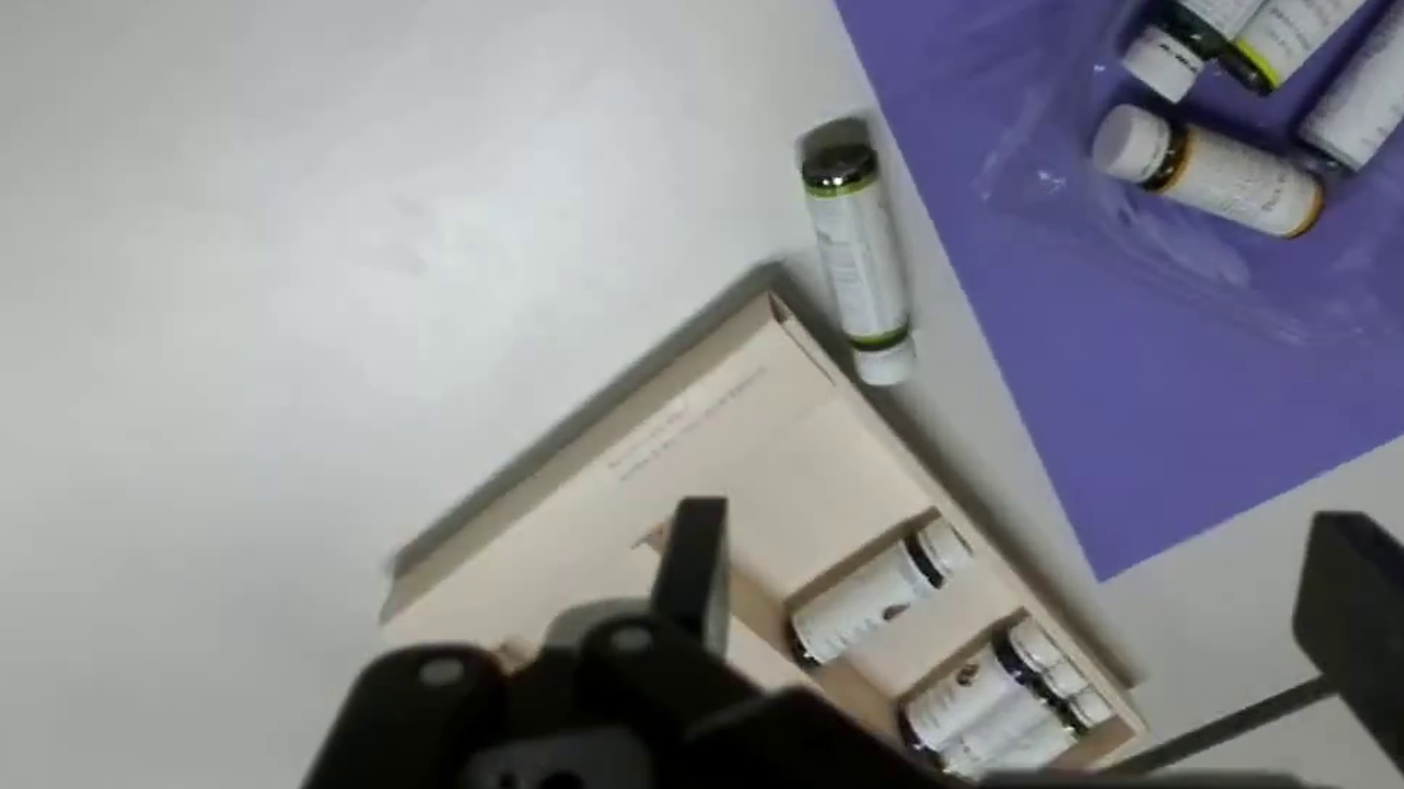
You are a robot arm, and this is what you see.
**Find the true width of the small white-labelled bottle.**
~2.5 centimetres.

**Next: overall length of the small white-labelled bottle.**
~8.8 centimetres.

**what is distance between the pale table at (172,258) and the tray at (714,453)**
~17.2 centimetres.

